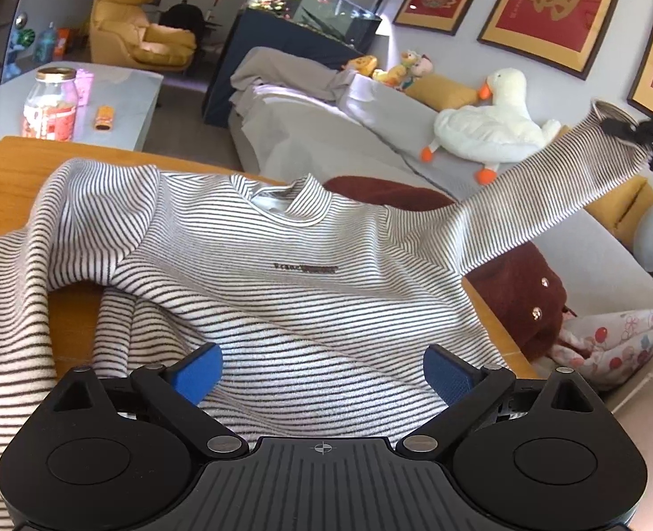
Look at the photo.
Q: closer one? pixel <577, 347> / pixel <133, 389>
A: pixel <133, 389>
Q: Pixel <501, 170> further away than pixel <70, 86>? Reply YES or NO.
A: YES
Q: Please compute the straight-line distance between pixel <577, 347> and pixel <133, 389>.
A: 65.5 centimeters
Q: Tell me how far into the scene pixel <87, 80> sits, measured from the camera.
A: 57.7 centimeters
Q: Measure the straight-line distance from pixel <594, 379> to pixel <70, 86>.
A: 103.8 centimeters
